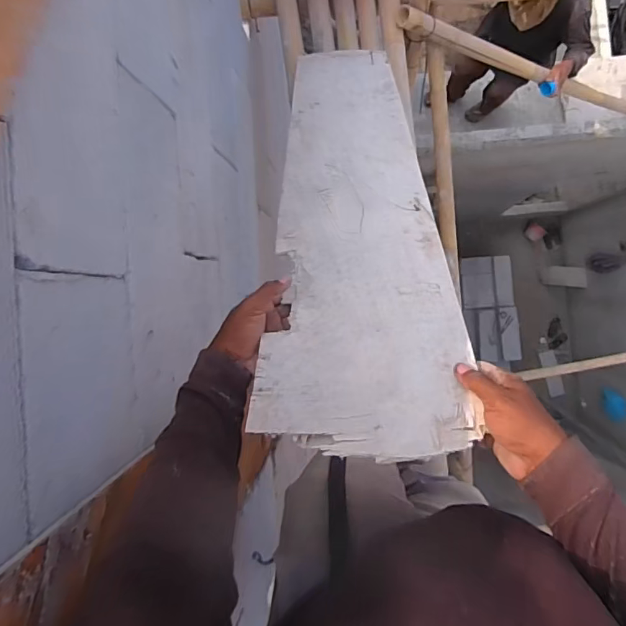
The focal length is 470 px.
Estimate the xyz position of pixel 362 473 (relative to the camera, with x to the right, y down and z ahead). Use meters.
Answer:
(0.076, 0.223, 0.687)

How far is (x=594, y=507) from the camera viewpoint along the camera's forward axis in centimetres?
38.0

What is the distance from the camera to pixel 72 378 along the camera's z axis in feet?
1.706

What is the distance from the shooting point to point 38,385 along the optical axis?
466 mm

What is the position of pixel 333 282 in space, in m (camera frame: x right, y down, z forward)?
(0.032, -0.044, 0.633)

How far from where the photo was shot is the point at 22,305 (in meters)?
0.449

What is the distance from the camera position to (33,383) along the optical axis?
0.461 meters

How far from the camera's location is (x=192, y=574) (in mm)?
425

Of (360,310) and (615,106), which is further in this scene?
(615,106)

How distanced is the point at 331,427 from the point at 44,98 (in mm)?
425

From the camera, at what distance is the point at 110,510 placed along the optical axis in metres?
0.551

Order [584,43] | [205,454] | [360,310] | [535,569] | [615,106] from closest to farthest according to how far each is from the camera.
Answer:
[535,569]
[205,454]
[360,310]
[584,43]
[615,106]

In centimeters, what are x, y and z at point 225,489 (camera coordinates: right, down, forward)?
(-7.8, 16.3, 47.5)

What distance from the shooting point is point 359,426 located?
19.14 inches

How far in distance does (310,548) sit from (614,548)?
1.020 ft

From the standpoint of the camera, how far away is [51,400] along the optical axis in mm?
483

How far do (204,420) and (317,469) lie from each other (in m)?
0.224

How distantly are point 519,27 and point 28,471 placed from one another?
2.216 m

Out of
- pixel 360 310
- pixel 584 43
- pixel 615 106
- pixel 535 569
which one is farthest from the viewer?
pixel 615 106

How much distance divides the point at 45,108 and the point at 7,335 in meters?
0.220

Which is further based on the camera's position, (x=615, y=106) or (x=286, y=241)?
(x=615, y=106)

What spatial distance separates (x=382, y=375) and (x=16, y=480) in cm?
33.4

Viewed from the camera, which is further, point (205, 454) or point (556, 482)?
point (205, 454)
